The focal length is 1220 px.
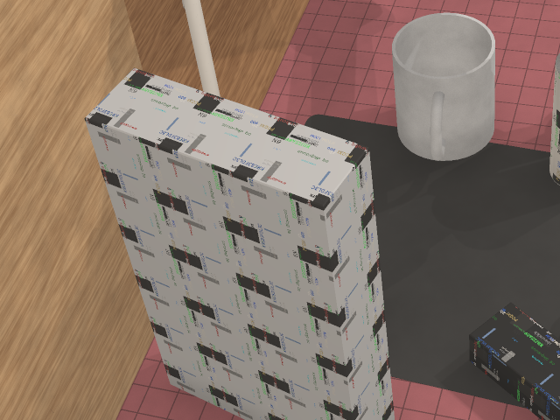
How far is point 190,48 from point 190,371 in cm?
154.3

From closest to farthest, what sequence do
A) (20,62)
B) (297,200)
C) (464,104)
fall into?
(297,200), (464,104), (20,62)

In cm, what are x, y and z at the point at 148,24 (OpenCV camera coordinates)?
(-27.0, -38.1, 249.8)

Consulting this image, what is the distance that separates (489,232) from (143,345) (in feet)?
2.579

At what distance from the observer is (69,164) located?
143.4cm

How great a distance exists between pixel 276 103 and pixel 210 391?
0.357m

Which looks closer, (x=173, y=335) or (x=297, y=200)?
(x=297, y=200)

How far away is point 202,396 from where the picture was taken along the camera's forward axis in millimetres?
975

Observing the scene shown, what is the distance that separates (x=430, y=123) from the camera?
3.604ft

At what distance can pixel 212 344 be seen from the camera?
901 millimetres

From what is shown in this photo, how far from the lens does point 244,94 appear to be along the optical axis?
7.590 ft

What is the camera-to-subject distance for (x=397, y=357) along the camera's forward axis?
984 mm

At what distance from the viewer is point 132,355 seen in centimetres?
169.7

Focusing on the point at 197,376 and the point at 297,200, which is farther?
the point at 197,376

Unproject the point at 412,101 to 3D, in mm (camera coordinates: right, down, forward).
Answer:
(119, -97, 1092)

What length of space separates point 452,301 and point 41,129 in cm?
55.8

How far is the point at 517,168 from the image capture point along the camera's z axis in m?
1.111
